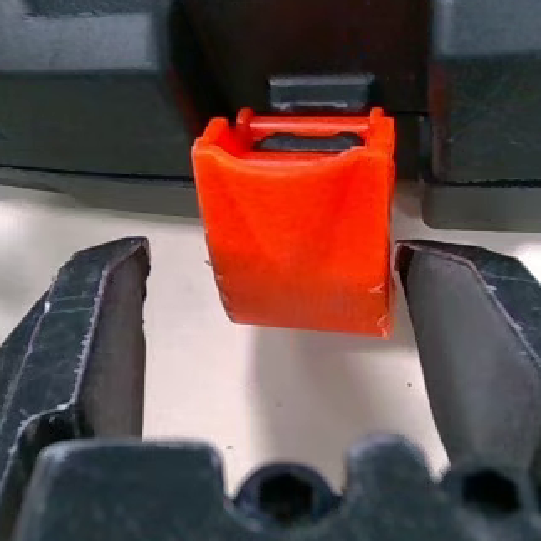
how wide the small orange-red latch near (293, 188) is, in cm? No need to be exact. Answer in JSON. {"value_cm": 3}
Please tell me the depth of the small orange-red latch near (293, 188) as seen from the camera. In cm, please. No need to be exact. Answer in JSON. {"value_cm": 9}
